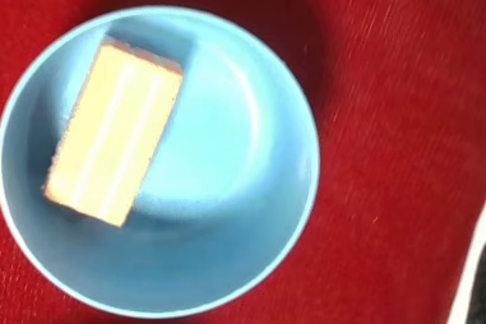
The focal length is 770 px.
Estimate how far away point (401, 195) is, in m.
0.34
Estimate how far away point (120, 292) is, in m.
0.29
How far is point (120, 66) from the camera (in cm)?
28.9
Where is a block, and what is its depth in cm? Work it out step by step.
Pixel: (125, 102)
Edges: (80, 211), (146, 52)
Size in the image = sqrt((146 - 80)^2 + (211 - 52)^2) = 172 px
Physical size: about 6.7 cm
Depth = focal length * physical size / size in the image = 770 * 6.7 / 172 = 30.0 cm
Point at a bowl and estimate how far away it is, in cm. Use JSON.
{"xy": [222, 209], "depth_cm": 33.1}
